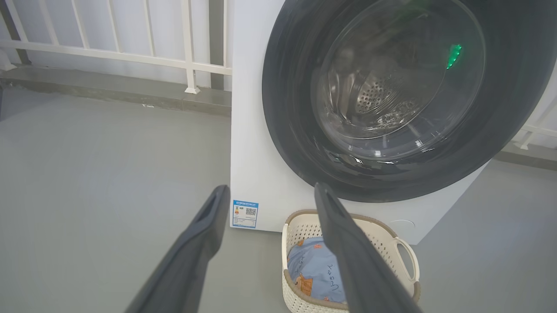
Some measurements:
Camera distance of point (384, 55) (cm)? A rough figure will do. 39 cm
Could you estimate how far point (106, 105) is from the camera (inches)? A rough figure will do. 43 in
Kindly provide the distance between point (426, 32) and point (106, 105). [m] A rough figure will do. 1.36 m
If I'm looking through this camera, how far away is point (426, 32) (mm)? 350 mm
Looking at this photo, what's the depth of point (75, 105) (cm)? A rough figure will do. 103 cm
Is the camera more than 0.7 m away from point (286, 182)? no
